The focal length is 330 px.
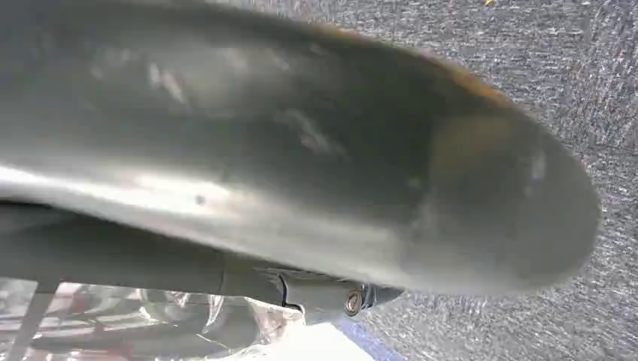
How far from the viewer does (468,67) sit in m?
0.537

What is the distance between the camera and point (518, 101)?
1.635ft

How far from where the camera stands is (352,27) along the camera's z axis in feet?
2.236
